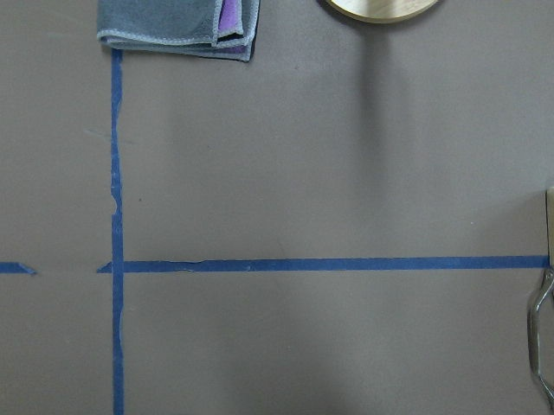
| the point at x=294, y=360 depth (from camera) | 33.4cm |
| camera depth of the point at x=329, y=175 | 33.4cm |
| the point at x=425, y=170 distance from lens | 32.9cm |
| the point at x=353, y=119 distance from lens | 33.4cm |
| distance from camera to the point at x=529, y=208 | 32.2cm |
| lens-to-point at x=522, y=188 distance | 32.3cm |
